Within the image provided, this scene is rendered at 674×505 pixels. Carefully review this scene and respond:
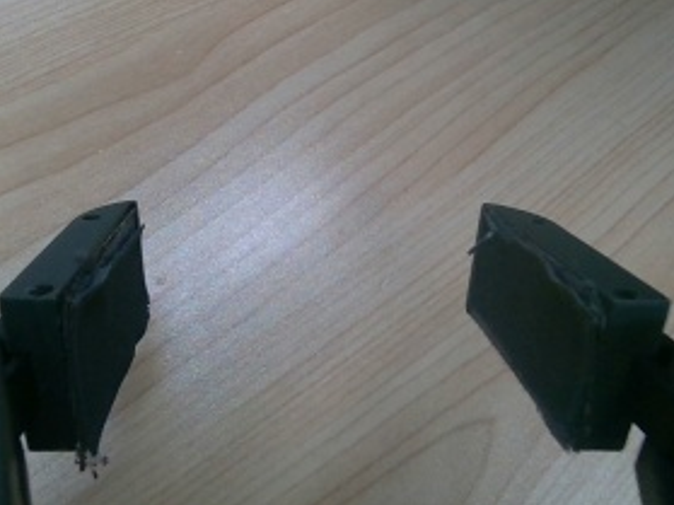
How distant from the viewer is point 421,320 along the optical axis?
5.37 inches

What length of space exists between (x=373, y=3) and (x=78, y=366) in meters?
0.150

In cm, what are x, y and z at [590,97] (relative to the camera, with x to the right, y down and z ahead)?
(8.2, -5.1, 18.1)

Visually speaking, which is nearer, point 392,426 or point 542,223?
point 542,223

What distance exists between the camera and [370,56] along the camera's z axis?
6.47 inches

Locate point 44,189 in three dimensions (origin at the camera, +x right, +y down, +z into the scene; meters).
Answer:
(-0.073, -0.016, 0.123)

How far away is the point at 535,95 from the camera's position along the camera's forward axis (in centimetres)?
17.5

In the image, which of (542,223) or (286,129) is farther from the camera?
(286,129)

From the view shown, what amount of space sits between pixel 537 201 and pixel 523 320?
0.075 m

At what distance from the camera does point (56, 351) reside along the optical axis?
0.066m

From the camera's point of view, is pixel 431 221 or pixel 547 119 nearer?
pixel 431 221

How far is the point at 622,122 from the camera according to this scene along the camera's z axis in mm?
180

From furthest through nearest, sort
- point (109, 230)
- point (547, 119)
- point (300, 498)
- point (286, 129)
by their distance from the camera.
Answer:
point (547, 119) → point (286, 129) → point (300, 498) → point (109, 230)

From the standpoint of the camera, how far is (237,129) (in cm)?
14.3

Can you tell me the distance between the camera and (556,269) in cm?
8.5

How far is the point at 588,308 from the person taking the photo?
78 mm

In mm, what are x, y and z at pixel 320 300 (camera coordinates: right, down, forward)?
(-5, 12, 131)

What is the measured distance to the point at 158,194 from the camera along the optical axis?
0.130m

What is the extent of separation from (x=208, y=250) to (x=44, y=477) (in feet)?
0.199

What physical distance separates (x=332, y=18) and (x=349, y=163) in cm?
5.3

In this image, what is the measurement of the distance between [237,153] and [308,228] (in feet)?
0.093

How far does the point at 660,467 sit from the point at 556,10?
169 millimetres

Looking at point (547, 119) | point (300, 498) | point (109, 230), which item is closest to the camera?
point (109, 230)
